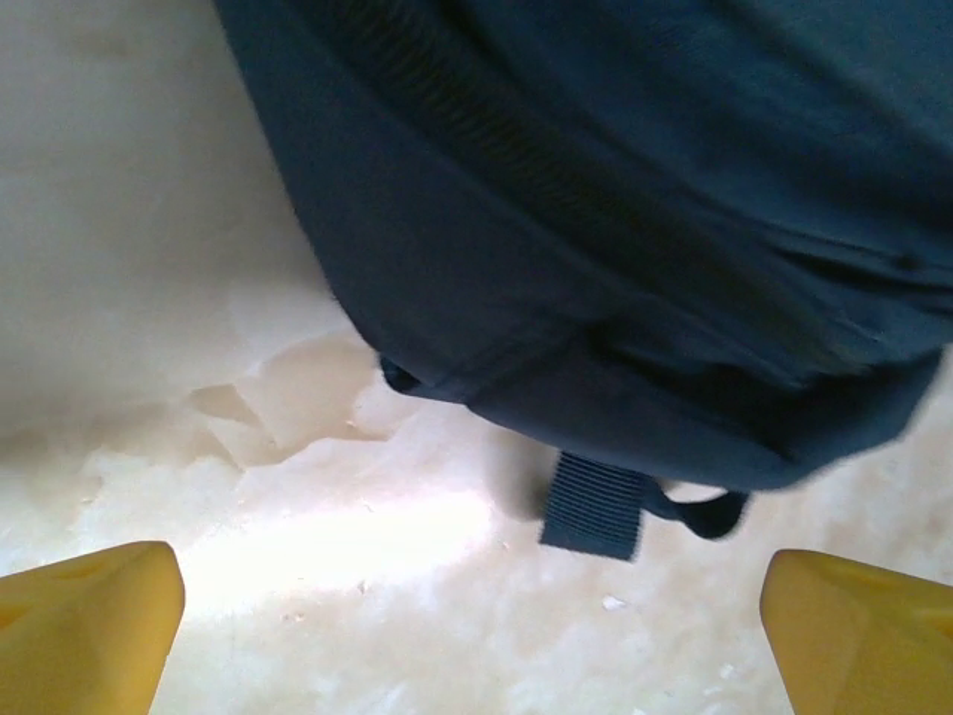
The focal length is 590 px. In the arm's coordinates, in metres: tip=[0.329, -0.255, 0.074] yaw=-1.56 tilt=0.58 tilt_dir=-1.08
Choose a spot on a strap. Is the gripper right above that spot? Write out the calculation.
Strap: at (597, 502)
Where the gripper would land: (352, 463)
Error right in the picture ≈ 0.057 m
Error up in the picture ≈ -0.014 m
Picture right, in the arm's axes = (cos(yaw), sin(yaw)) = (cos(-1.56), sin(-1.56)) = (0.011, -1.000)
Picture up, in the arm's axes = (-sin(yaw), cos(yaw)) = (1.000, 0.011)
Move = error right × picture right + error up × picture up = 0.057 × (0.011, -1.000) + (-0.014) × (1.000, 0.011) = (-0.013, -0.057) m
Target = tip + move = (0.329, -0.255) + (-0.013, -0.057) = (0.316, -0.312) m
Distance to move = √((-0.013)² + (-0.057)²) = 0.058 m
Lined up (within 0.02 m)? 0.058 ≥ 0.02, so no
